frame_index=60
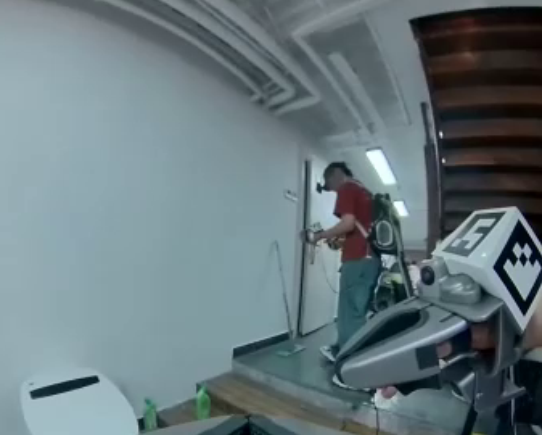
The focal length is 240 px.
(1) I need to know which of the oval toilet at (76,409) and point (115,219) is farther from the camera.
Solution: point (115,219)
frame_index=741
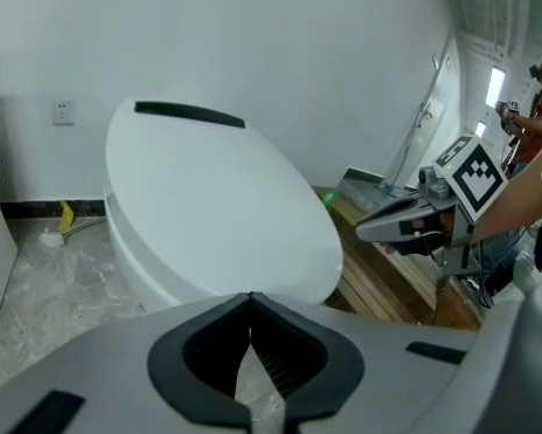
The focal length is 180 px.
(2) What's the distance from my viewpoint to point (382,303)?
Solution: about 0.705 meters
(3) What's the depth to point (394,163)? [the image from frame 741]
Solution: about 1.746 meters
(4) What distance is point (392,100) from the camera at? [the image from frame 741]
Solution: about 1.073 meters
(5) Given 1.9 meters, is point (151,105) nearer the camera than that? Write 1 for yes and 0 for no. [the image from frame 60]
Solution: 1
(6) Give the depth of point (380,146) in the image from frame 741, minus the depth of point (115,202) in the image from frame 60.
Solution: 0.206 meters
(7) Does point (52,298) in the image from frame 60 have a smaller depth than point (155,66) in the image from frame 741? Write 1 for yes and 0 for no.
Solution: 0
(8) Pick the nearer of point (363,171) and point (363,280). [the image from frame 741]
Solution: point (363,280)
